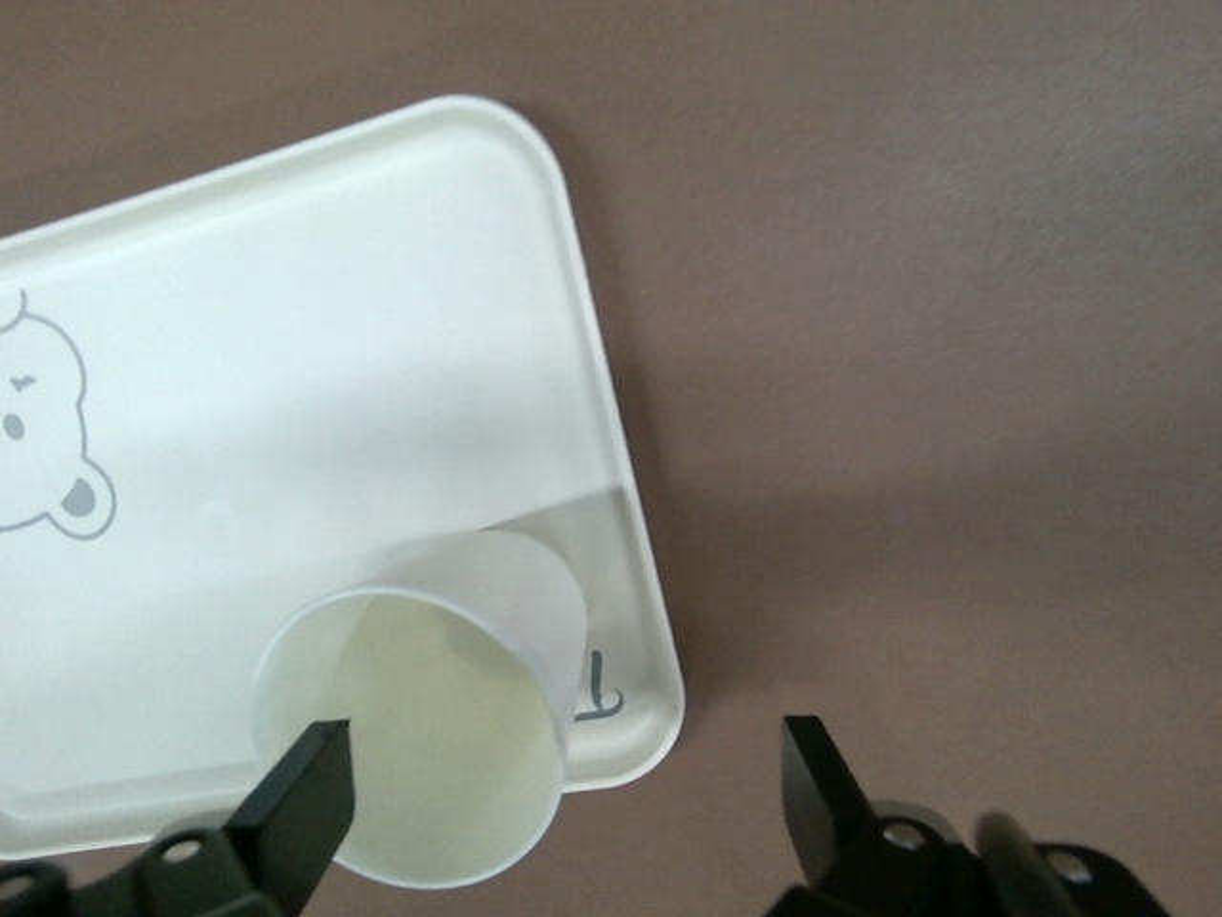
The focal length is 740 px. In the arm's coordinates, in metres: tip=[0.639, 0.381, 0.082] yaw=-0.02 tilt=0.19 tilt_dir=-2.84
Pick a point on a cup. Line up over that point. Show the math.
Cup: at (447, 658)
Going straight down, the gripper lands at: (623, 602)
Gap right in the picture ≈ -0.060 m
Gap up in the picture ≈ -0.020 m
Picture right, in the arm's axes = (cos(yaw), sin(yaw)) = (cos(-0.02), sin(-0.02)) = (1.000, -0.020)
Picture up, in the arm's axes = (-sin(yaw), cos(yaw)) = (0.020, 1.000)
Move = gap right × picture right + gap up × picture up = -0.060 × (1.000, -0.020) + (-0.020) × (0.020, 1.000) = (-0.060, -0.019) m
New position = tip + move = (0.639, 0.381) + (-0.060, -0.019) = (0.579, 0.362) m
Distance to move = √((-0.060)² + (-0.019)²) = 0.063 m
Lined up already (within 0.02 m)? 0.063 ≥ 0.02, so no
